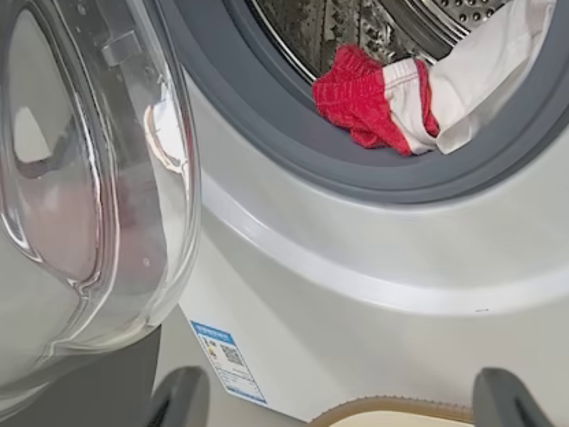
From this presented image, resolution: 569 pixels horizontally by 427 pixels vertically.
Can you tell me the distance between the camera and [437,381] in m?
0.51

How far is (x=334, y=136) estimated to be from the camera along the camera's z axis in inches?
19.79

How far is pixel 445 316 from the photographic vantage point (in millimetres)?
461

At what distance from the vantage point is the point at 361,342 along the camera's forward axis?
54.5cm

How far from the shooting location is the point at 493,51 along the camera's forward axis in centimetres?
43.7

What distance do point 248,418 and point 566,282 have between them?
47.6 centimetres

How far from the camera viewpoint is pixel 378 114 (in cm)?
48.4

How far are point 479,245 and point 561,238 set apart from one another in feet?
0.19

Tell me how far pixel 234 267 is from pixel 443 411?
0.23 metres

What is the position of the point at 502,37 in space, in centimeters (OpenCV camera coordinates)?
(14.0, -11.2, 43.1)

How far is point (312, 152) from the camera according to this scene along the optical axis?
1.607 feet

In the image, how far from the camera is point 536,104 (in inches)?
13.84

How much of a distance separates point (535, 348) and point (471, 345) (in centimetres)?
5.1

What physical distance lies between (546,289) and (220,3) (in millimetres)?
319

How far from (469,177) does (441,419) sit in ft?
0.67

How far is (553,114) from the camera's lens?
34.9 centimetres

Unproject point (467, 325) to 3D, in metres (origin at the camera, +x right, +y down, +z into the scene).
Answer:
(0.127, 0.078, 0.451)

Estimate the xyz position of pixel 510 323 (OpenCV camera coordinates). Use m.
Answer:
(0.148, 0.072, 0.423)
